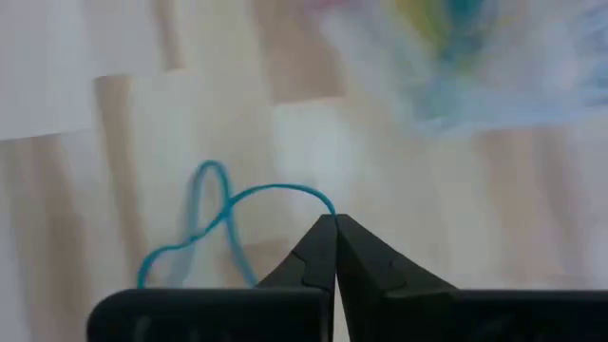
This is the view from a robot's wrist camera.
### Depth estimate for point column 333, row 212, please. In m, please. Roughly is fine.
0.17 m

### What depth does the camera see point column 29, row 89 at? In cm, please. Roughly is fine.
14 cm

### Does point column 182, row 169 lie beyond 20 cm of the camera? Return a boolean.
false

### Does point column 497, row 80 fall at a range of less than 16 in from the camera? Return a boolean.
true

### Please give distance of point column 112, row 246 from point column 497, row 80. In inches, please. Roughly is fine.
10 in

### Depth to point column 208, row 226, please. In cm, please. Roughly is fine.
16 cm

